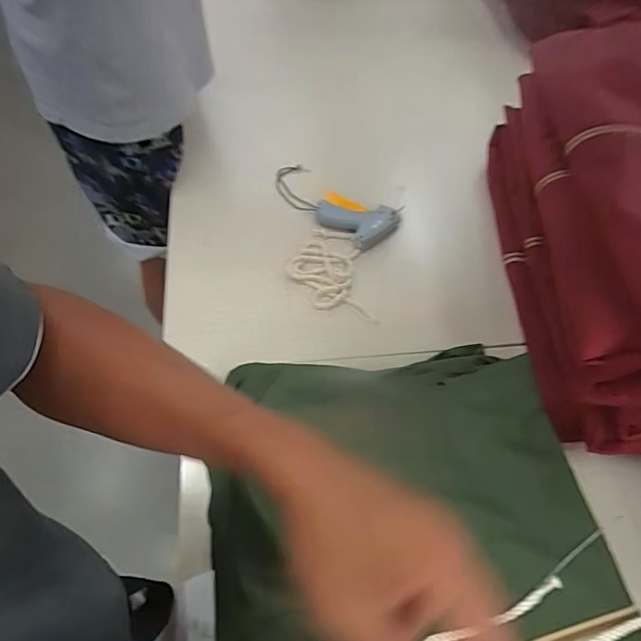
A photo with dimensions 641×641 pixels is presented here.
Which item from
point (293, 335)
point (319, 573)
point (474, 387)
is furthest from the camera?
point (293, 335)

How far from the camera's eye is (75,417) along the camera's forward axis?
1.103ft

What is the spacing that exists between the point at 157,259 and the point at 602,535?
31.72 inches

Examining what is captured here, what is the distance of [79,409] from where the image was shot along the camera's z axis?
0.332 m

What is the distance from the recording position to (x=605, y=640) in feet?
1.287

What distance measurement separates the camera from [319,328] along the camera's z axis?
70.6 centimetres

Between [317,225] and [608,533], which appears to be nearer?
[608,533]

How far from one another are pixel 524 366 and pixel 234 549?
343 mm

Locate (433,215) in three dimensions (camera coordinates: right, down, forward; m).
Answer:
(0.348, -0.320, 1.538)

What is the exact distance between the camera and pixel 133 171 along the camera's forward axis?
2.504 ft

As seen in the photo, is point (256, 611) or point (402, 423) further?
point (402, 423)

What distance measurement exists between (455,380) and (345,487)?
0.302 metres

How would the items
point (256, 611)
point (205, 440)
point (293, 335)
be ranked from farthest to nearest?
1. point (293, 335)
2. point (256, 611)
3. point (205, 440)

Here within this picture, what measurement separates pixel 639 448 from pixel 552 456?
0.123 m

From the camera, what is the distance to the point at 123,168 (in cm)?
76.3

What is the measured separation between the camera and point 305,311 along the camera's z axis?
70.0 cm

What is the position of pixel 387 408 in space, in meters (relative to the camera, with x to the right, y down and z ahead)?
(0.067, 0.088, 0.485)

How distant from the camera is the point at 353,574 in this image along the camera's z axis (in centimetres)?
22.5

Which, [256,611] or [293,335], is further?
[293,335]

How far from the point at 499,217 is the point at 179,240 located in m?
0.496

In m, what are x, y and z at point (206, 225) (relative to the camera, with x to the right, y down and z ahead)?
(-0.180, -0.148, 0.796)

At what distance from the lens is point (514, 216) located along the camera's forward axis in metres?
0.700

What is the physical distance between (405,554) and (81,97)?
0.705 metres
